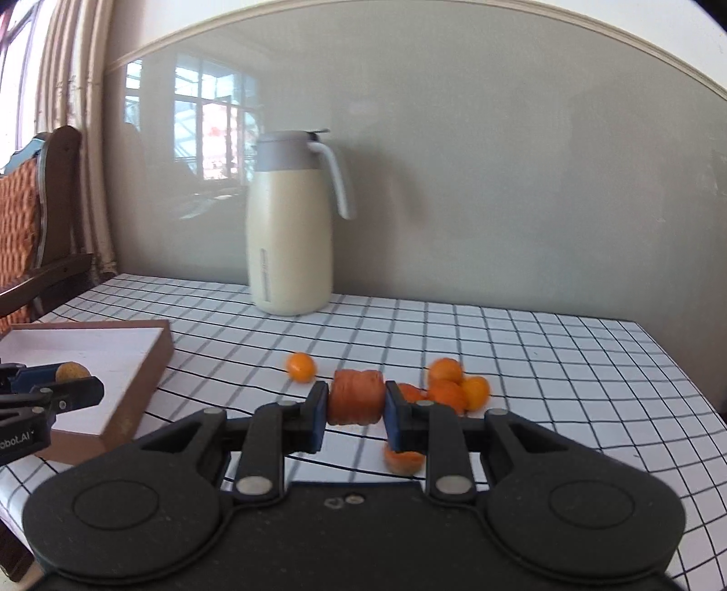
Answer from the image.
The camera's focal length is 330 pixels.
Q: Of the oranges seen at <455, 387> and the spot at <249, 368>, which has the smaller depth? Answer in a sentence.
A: The nearer one is the oranges seen at <455, 387>.
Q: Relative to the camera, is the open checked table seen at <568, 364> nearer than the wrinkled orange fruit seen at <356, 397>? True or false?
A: false
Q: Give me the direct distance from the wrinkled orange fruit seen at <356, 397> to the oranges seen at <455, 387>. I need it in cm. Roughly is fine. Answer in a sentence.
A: I get 20 centimetres.
